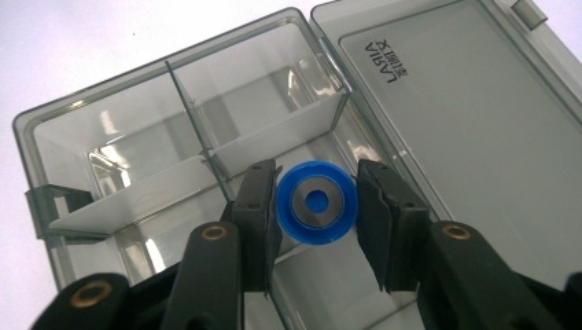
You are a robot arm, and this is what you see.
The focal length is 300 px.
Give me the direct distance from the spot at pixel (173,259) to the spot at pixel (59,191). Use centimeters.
Roughly 5.7 cm.
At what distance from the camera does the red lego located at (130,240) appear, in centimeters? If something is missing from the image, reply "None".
None
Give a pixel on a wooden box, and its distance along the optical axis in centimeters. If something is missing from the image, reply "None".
None
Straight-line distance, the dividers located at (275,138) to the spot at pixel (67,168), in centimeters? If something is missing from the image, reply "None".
Roughly 10.0 cm.
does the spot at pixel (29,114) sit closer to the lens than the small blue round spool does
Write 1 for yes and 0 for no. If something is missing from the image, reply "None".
0
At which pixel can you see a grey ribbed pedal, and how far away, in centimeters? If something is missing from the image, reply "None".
None
